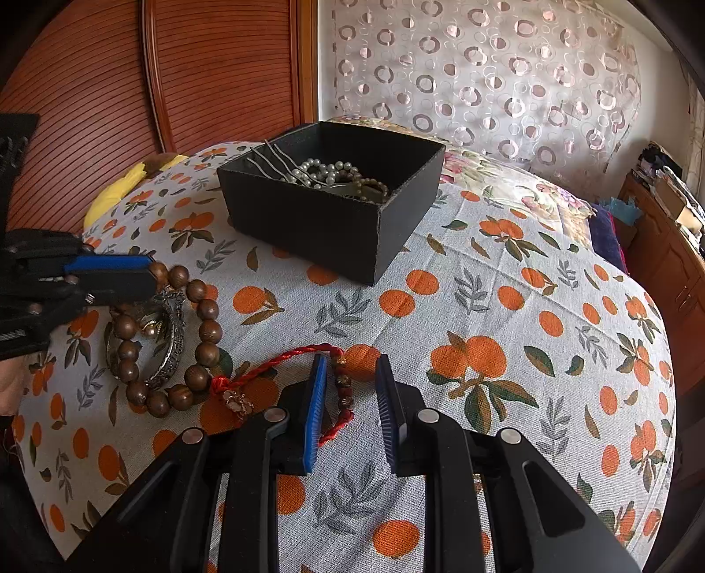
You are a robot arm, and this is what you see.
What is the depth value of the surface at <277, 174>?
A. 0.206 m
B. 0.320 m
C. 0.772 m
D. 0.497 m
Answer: A.
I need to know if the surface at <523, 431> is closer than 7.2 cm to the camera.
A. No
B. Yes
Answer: A.
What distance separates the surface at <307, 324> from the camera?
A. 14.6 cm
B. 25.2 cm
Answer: A.
